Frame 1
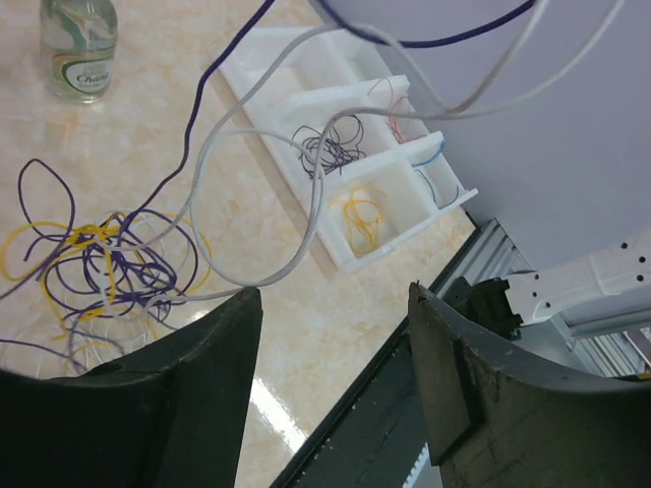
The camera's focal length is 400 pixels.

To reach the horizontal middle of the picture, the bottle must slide right.
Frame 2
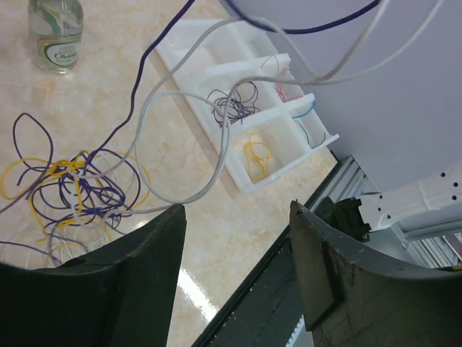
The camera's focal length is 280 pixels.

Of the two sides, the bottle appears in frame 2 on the left.
